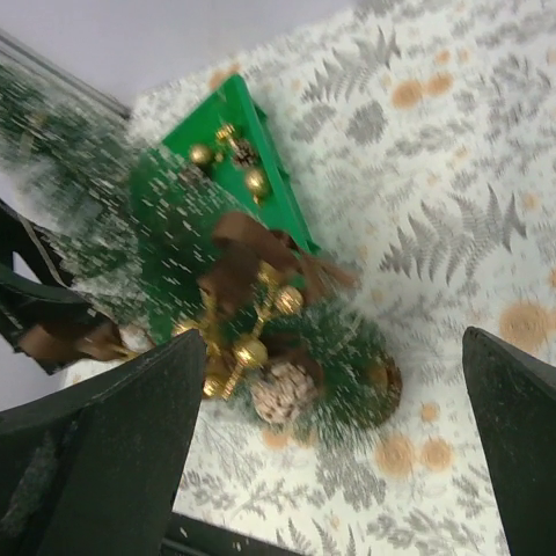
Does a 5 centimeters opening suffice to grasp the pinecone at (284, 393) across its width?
yes
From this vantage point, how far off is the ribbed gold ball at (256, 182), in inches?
23.5 inches
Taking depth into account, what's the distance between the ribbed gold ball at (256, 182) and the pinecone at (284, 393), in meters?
0.407 meters
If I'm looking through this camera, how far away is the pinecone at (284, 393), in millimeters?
246 millimeters
